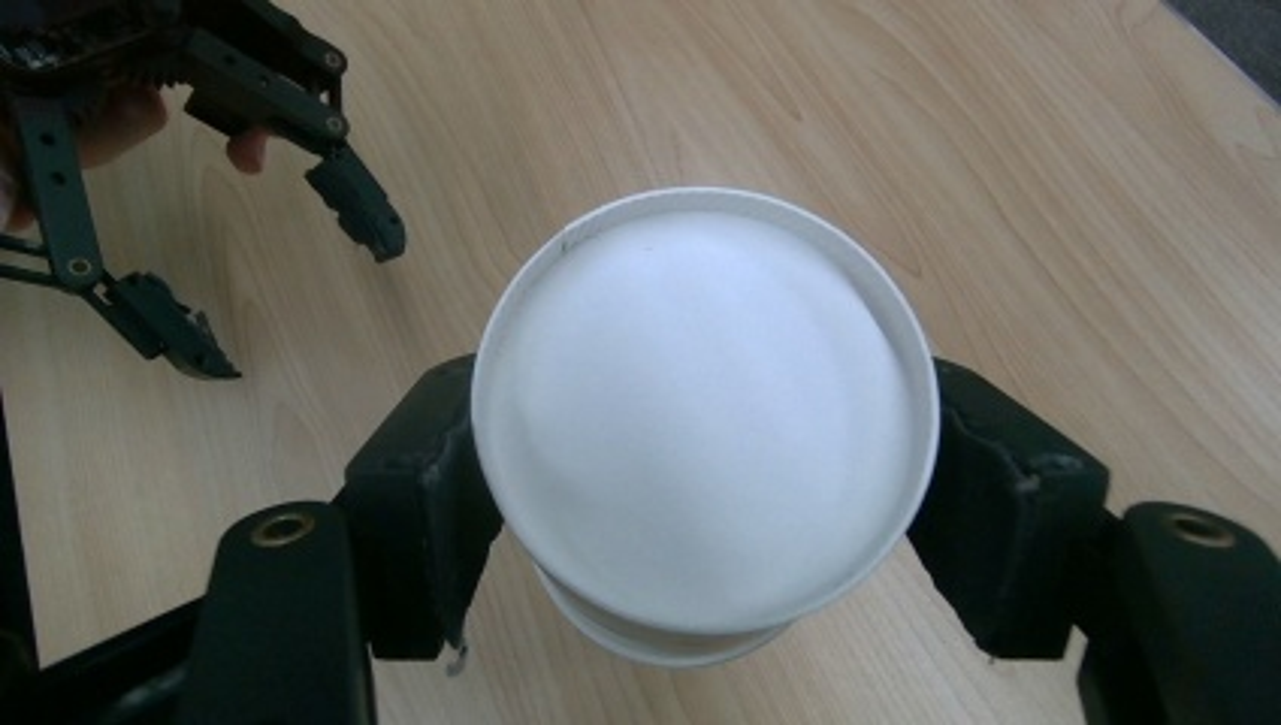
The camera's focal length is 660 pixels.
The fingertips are one hundred sixty-six millimetres off the table.
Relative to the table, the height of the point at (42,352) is zero millimetres.
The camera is two hundred seventy-five millimetres above the table.
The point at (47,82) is one hundred forty-four millimetres above the table.
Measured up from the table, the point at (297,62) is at one hundred nine millimetres.
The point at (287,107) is one hundred nine millimetres above the table.
